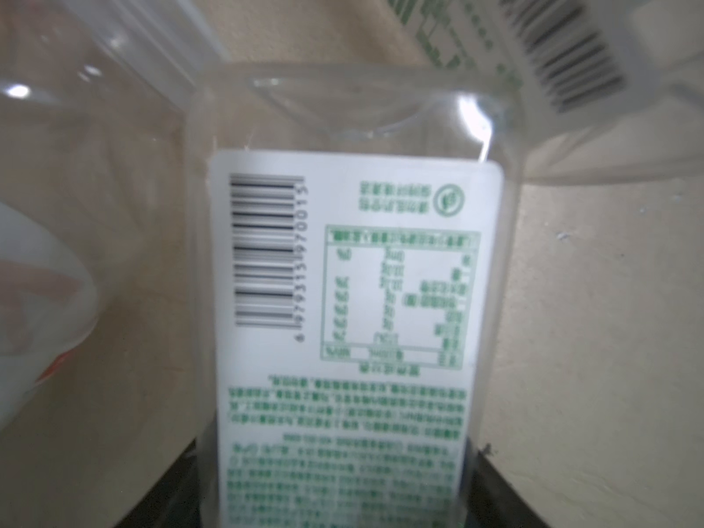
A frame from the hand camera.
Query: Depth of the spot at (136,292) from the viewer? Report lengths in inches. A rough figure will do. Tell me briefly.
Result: I'd say 4 inches.
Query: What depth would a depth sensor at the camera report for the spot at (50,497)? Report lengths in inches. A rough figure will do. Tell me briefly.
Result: About 5 inches.
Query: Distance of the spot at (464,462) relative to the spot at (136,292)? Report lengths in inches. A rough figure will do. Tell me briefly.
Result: Roughly 5 inches.
